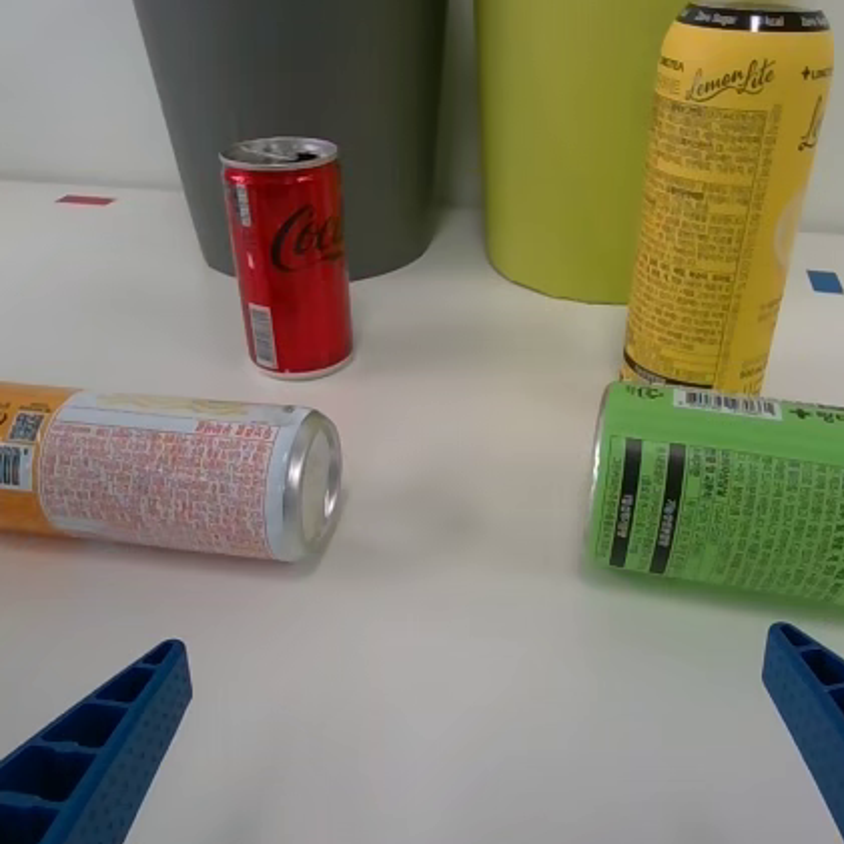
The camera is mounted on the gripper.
Would you say the short red can is wider than 0.1 m? Answer: no
How far would I have to move to get from the yellow bottle at pixel 740,97 to the short red can at pixel 281,209 in a straight line? Reply in plain English. Answer: The straight-line distance between the yellow bottle at pixel 740,97 and the short red can at pixel 281,209 is 0.190 m.
hey which is further back, the yellow bottle or the short red can
Reply in plain English. Answer: Seen from the camera, of the yellow bottle and the short red can the further one is the short red can.
Compute the real length of the short red can. Reply in plain English. Answer: In real life, the short red can is about 0.113 m long.
